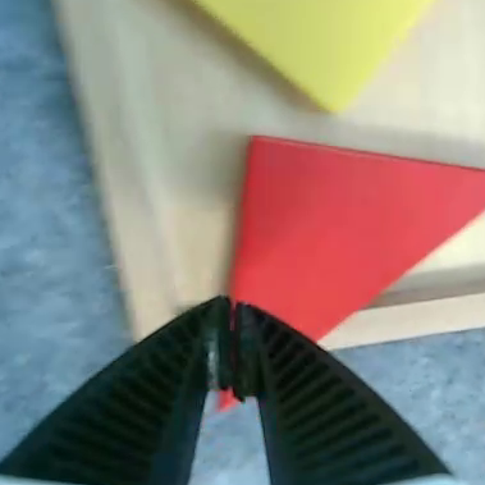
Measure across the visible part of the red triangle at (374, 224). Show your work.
Real span ≈ 4.0 cm
Edge pixels: (362, 308), (385, 154)
Span in pixels = sqrt((385 - 362)^2 + (308 - 154)^2) = 156 px
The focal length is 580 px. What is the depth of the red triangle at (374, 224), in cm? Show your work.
Distance = focal length * real span / span in pixels = 580 * 4.0 / 156 = 14.9 cm
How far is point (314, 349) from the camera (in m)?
0.108
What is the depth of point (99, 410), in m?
0.089
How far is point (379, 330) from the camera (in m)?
0.152
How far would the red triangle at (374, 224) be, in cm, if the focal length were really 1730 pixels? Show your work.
Distance = focal length * real span / span in pixels = 1730 * 4.0 / 156 = 44.4 cm
